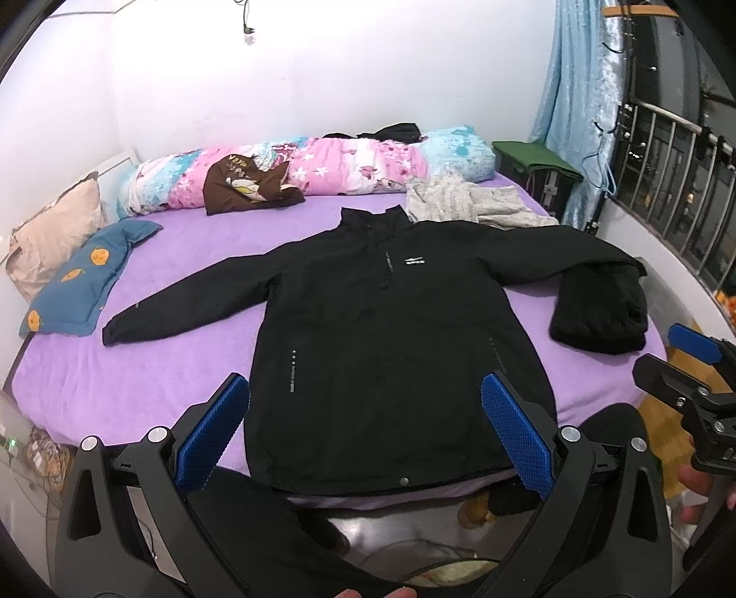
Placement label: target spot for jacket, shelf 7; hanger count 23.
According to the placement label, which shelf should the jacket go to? Shelf 7
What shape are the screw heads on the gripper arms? The screw heads are round.
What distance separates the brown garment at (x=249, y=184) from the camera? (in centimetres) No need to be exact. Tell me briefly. Maybe 103 cm.
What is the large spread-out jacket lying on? On the bed
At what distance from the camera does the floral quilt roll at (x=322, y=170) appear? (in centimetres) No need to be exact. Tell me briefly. Roughly 110 cm from the viewpoint.
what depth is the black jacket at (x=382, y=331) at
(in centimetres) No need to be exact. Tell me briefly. Close to 57 cm.
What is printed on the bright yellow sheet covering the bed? The sheet covering the bed is purple, not yellow, and it looks plain.
